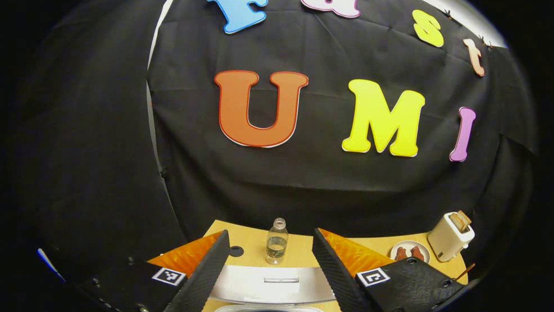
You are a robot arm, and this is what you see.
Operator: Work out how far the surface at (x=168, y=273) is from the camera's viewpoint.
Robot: 0.061m.
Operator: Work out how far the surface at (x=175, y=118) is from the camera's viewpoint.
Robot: 0.570m.
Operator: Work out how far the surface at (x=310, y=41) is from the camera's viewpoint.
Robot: 0.472m.
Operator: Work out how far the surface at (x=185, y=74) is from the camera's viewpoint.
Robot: 0.521m.
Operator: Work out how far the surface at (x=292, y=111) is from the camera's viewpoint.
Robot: 0.558m.
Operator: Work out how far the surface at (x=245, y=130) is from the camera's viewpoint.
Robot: 0.587m.
